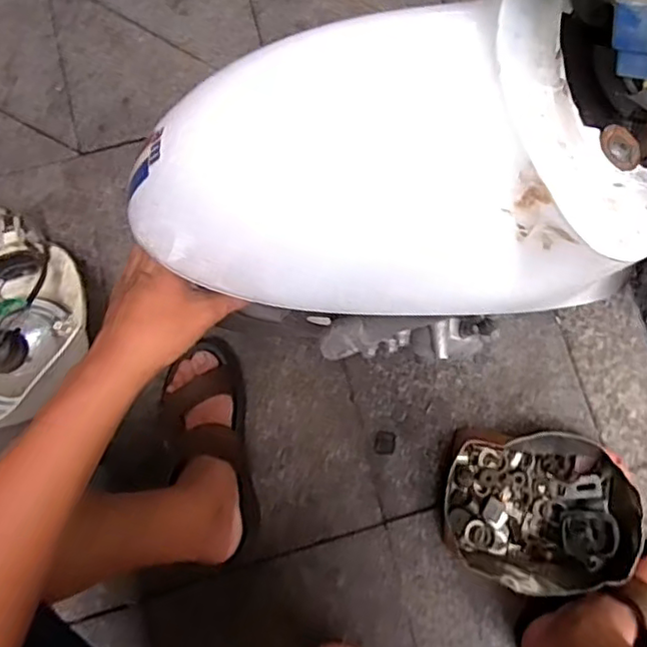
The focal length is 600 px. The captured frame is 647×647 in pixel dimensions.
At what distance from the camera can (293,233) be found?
0.38 metres

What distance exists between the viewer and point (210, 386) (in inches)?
31.83

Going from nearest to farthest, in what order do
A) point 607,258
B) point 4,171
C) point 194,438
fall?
point 607,258 < point 194,438 < point 4,171

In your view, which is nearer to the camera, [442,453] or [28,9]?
[442,453]

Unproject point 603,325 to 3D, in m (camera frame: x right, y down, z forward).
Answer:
(0.391, 0.000, 0.802)

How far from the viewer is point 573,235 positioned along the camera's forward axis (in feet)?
0.92

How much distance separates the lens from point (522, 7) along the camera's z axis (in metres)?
0.29

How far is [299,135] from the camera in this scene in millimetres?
349

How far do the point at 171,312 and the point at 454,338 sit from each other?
25.0cm

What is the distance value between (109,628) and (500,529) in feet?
1.56

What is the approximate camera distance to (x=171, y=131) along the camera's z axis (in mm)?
366

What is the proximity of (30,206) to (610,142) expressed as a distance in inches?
32.30

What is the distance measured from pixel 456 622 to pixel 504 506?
0.472ft

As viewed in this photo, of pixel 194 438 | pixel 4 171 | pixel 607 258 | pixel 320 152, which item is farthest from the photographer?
pixel 4 171

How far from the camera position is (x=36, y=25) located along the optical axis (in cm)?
89.4

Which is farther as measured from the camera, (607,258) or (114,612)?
(114,612)

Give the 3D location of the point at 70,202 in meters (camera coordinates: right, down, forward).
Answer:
(-0.356, -0.181, 0.884)

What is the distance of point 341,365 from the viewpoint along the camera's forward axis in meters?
0.83

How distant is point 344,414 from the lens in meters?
0.82

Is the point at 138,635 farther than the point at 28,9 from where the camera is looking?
No

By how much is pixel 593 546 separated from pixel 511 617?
0.430 ft

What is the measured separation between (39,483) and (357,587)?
0.51m

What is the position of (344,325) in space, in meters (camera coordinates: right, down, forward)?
(0.021, -0.003, 0.547)
